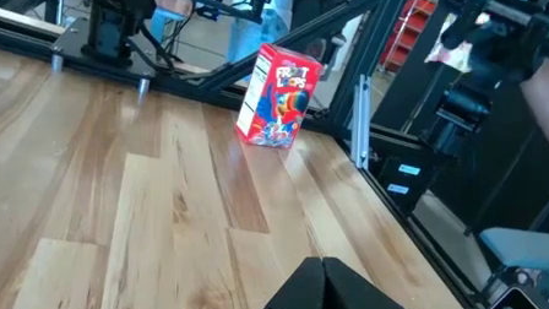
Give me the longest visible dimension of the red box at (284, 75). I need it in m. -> 0.122 m
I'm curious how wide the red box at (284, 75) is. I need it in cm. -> 7.9 cm
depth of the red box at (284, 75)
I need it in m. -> 0.482 m
